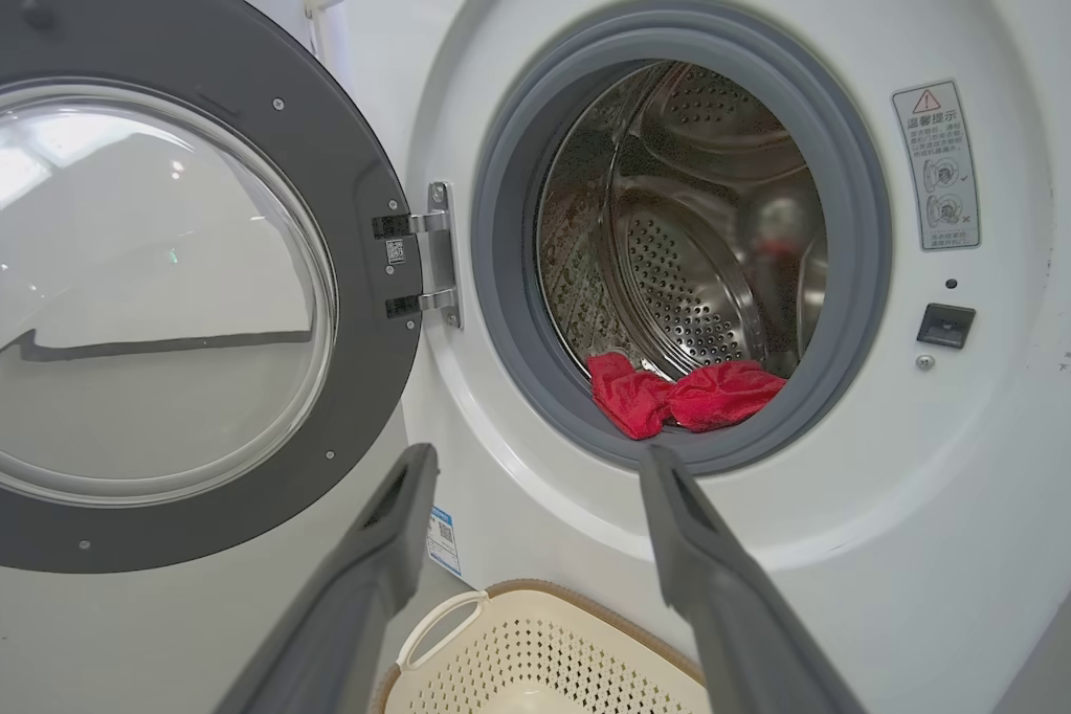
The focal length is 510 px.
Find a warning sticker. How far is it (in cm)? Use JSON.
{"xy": [935, 169], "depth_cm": 23.7}
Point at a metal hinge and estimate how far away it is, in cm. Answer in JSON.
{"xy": [438, 257], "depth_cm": 49.0}
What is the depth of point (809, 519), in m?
0.337
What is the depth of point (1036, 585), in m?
0.249
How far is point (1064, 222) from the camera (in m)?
0.202
